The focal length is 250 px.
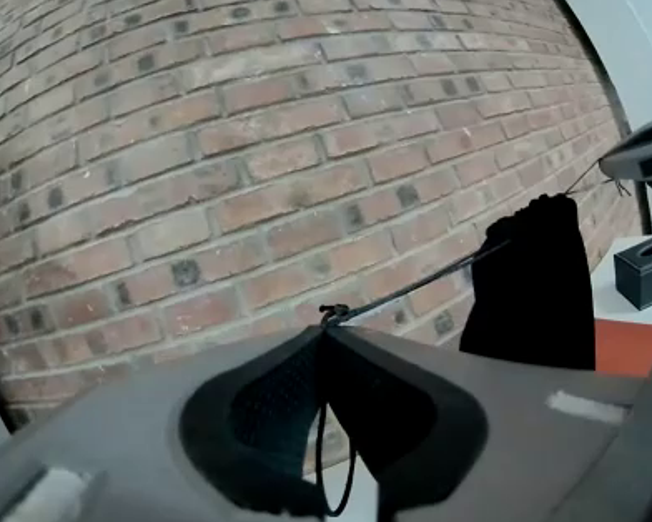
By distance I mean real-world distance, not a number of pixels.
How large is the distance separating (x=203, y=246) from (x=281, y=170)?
0.16 m

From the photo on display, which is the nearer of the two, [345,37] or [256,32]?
[256,32]

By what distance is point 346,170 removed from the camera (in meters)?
0.36

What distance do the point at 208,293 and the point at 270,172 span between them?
0.19 m

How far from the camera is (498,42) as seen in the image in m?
0.43

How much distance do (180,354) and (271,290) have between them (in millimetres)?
167

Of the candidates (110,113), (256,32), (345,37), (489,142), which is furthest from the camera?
(489,142)

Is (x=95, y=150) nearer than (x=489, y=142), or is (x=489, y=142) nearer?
(x=95, y=150)

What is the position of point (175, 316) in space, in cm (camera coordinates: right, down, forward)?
(-21.1, 8.6, 32.9)

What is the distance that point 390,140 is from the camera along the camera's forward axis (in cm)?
37.8

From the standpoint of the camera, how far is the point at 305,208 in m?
0.36

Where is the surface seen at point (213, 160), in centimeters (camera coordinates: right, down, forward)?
(-16.2, -13.9, 31.8)

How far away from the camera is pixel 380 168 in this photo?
37.8 centimetres

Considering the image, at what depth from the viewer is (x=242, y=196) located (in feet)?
1.09

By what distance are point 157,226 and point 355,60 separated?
42.6 centimetres

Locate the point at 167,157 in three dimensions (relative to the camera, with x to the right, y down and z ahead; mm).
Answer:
(-230, -141, 301)

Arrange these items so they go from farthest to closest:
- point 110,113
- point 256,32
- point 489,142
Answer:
point 489,142
point 256,32
point 110,113

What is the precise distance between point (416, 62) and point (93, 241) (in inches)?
25.39

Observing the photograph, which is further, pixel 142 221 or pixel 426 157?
pixel 426 157

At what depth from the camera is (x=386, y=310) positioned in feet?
1.32

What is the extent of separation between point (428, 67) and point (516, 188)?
324mm

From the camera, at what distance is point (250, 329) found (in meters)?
0.36

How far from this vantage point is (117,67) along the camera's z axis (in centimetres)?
25.6
